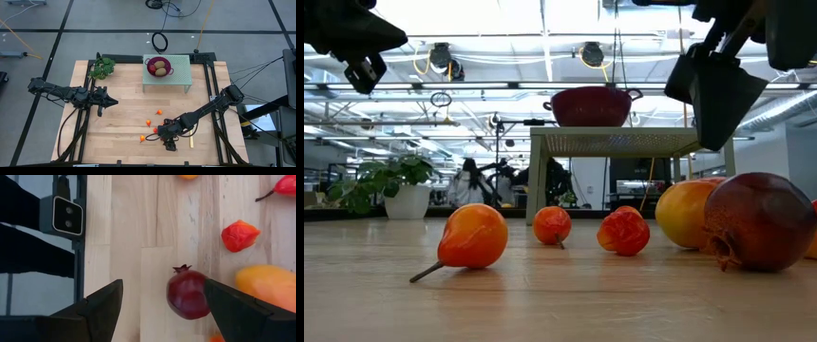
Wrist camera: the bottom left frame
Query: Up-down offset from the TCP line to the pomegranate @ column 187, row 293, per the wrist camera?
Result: Down by 2 centimeters.
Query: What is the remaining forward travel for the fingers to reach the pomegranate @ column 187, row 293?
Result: Approximately 2 centimeters.
